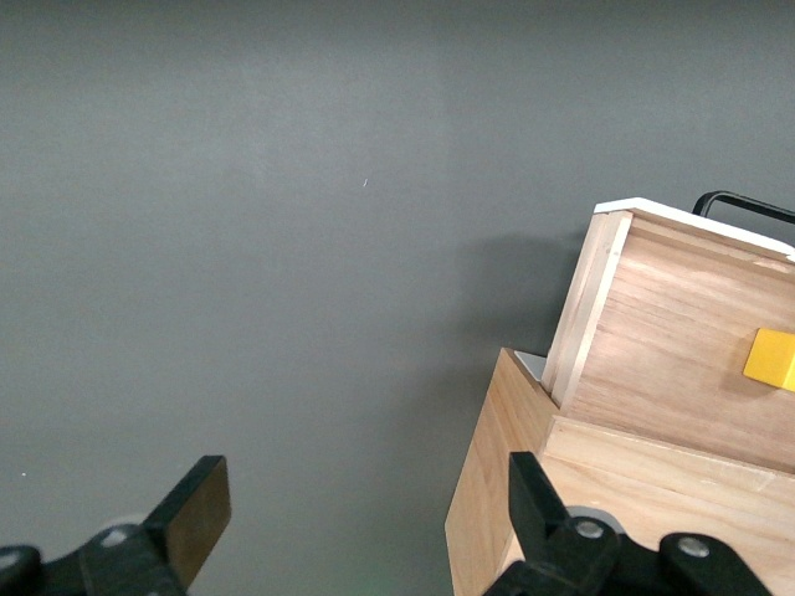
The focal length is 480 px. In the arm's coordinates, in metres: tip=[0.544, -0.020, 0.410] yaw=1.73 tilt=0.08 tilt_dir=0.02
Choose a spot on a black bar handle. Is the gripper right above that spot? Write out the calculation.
Black bar handle: at (735, 199)
Where the gripper would land: (396, 295)
Gap right in the image ≈ 0.300 m
Gap up in the image ≈ 0.103 m
Image right, in the arm's axes = (cos(yaw), sin(yaw)) = (cos(1.73), sin(1.73)) = (-0.159, 0.987)
Image up, in the arm's axes = (-sin(yaw), cos(yaw)) = (-0.987, -0.159)
Move = gap right × image right + gap up × image up = 0.300 × (-0.159, 0.987) + 0.103 × (-0.987, -0.159) = (-0.149, 0.280) m
Goal = tip + move = (0.544, -0.020) + (-0.149, 0.280) = (0.395, 0.260) m
Distance to move = √((-0.149)² + 0.280²) = 0.317 m
Lined up (within 0.02 m)? 0.317 ≥ 0.02, so no
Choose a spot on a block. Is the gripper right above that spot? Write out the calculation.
Block: at (772, 360)
Where the gripper would land: (396, 295)
Gap right in the image ≈ 0.344 m
Gap up in the image ≈ -0.042 m
Image right, in the arm's axes = (cos(yaw), sin(yaw)) = (cos(1.73), sin(1.73)) = (-0.159, 0.987)
Image up, in the arm's axes = (-sin(yaw), cos(yaw)) = (-0.987, -0.159)
Move = gap right × image right + gap up × image up = 0.344 × (-0.159, 0.987) + (-0.042) × (-0.987, -0.159) = (-0.013, 0.346) m
Goal = tip + move = (0.544, -0.020) + (-0.013, 0.346) = (0.531, 0.326) m
Distance to move = √((-0.013)² + 0.346²) = 0.346 m
Lined up (within 0.02 m)? 0.346 ≥ 0.02, so no
